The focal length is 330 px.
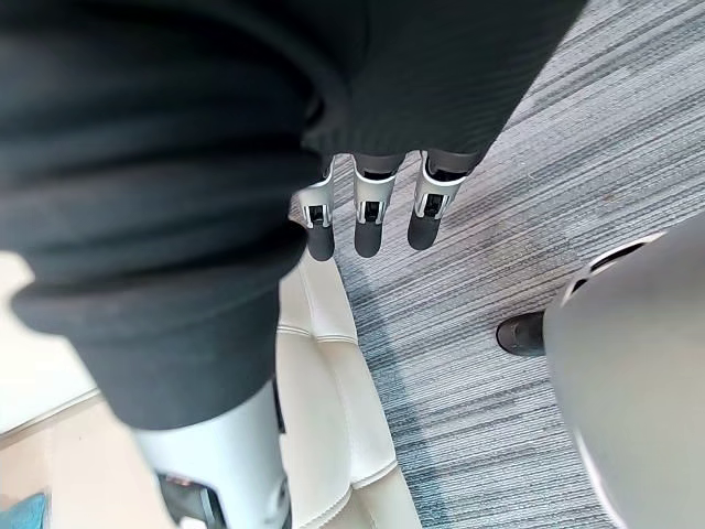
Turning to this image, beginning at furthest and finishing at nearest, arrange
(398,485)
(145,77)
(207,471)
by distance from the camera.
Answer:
(398,485), (207,471), (145,77)

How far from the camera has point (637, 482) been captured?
14.7 centimetres

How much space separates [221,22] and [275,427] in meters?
0.074

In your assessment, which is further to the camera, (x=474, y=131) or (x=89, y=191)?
(x=474, y=131)

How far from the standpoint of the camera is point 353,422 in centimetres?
41.0

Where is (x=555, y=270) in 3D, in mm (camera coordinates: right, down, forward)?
(336, -11, 526)

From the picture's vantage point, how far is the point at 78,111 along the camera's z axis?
0.129ft

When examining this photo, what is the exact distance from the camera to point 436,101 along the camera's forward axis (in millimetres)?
70

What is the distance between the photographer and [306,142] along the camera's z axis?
72 mm

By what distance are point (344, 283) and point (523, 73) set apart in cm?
63.0

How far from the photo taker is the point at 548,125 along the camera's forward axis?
0.557 metres

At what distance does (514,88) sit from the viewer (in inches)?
2.81

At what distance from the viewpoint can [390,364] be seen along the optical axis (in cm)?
63.1

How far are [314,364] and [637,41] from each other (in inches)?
27.73

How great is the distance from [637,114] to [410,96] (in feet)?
2.145

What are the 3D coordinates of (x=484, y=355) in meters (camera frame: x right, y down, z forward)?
(0.238, 0.132, 0.563)

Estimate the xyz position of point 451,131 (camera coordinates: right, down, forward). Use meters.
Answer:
(0.026, -0.036, 0.082)

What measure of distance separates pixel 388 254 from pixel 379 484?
394 millimetres

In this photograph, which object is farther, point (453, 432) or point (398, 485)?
point (453, 432)

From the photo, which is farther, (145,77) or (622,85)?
(622,85)

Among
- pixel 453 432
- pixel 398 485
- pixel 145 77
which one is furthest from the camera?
pixel 453 432

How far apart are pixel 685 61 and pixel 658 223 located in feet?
0.842

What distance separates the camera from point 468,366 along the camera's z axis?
22.54 inches
